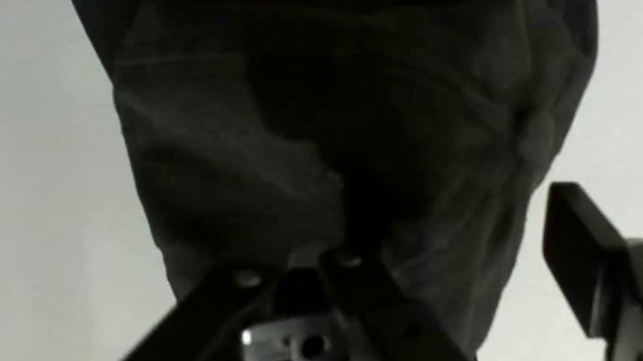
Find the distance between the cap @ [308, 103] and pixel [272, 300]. 62mm
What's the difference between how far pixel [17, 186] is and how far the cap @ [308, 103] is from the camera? 558mm
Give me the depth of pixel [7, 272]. 720mm
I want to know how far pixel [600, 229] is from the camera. 138mm
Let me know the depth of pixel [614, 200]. 549mm
